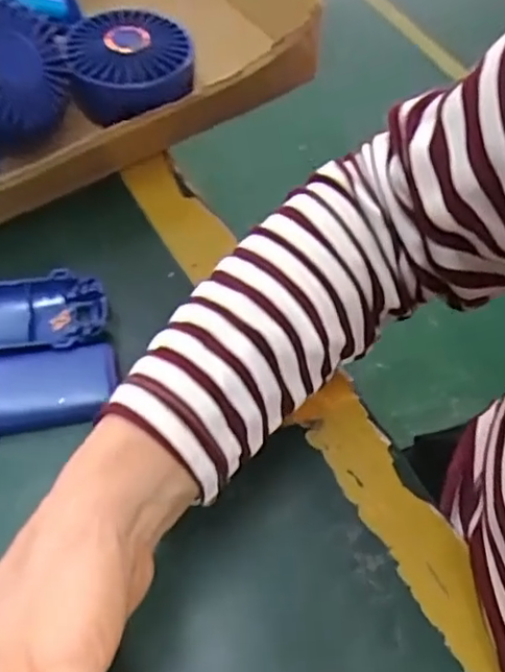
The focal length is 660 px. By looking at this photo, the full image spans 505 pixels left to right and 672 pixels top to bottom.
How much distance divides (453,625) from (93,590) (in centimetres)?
17.9

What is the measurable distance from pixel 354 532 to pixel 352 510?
0.038ft

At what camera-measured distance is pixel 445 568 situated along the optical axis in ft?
1.012

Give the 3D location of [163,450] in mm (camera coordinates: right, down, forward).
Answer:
(-34, 43, 247)

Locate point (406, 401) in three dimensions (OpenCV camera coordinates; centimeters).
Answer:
(28.4, 12.1, 120.7)

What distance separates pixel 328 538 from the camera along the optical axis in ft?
1.065

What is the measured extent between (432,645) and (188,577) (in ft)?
0.395

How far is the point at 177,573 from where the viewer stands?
1.032 feet

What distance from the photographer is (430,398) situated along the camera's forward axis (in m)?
1.209

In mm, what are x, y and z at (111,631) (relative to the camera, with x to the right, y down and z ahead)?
(-45, 94, 203)

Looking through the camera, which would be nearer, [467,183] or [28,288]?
[467,183]

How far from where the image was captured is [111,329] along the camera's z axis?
1.295ft

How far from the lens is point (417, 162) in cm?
27.8

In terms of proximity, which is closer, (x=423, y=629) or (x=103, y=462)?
(x=103, y=462)

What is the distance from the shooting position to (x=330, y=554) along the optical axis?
323mm

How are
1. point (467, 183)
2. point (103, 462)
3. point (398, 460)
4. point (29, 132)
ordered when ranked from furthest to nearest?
point (29, 132)
point (398, 460)
point (467, 183)
point (103, 462)

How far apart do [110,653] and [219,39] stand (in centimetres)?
55.2

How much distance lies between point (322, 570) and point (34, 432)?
0.167 metres

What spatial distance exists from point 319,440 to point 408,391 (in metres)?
0.885

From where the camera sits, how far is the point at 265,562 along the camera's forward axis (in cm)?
32.2

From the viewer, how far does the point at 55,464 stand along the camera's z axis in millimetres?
343

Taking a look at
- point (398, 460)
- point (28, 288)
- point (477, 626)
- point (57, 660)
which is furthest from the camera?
point (28, 288)

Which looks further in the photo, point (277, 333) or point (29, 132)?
point (29, 132)
